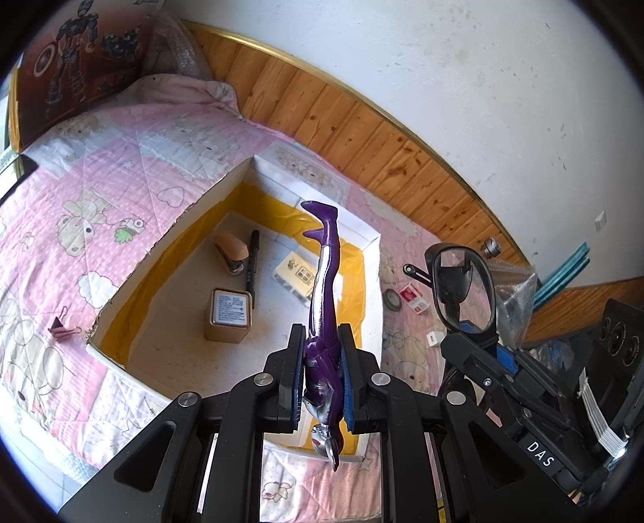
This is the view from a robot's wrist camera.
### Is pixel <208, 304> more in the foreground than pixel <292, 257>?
yes

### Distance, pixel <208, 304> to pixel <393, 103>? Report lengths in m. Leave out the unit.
0.654

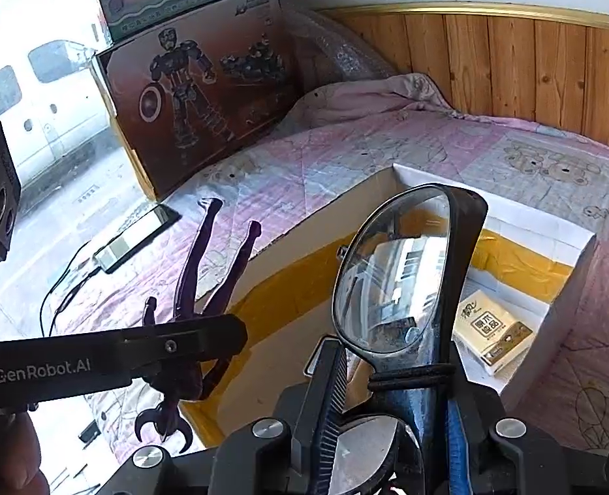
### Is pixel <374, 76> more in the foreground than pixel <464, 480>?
no

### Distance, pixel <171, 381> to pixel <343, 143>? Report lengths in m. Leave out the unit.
0.646

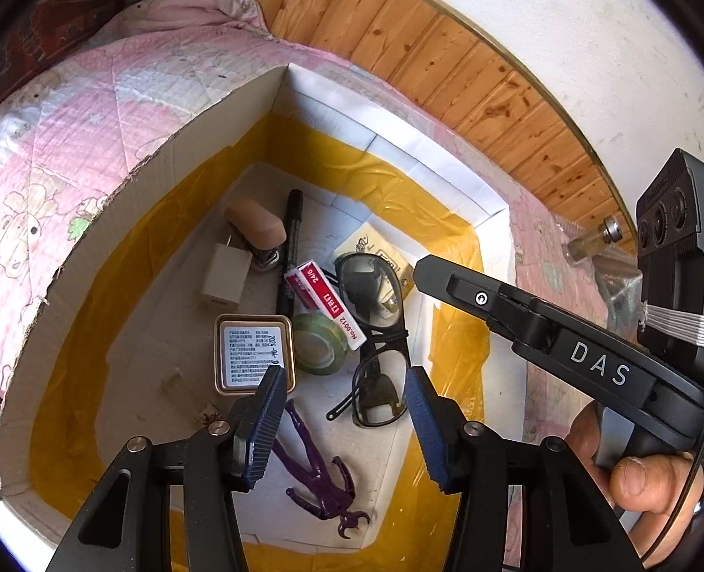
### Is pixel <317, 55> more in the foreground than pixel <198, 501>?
no

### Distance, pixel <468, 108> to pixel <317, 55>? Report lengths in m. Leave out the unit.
0.330

